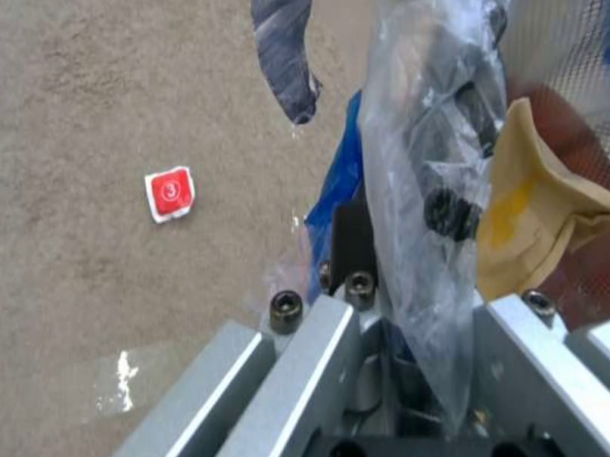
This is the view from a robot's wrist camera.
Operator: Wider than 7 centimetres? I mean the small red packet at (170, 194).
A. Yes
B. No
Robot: B. No
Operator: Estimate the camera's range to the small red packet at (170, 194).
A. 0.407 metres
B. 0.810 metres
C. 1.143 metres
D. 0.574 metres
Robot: A. 0.407 metres
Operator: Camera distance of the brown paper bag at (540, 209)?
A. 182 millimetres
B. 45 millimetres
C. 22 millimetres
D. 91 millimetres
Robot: A. 182 millimetres
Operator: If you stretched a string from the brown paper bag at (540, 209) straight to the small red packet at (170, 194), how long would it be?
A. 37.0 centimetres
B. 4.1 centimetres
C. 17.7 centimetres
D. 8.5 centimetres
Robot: A. 37.0 centimetres
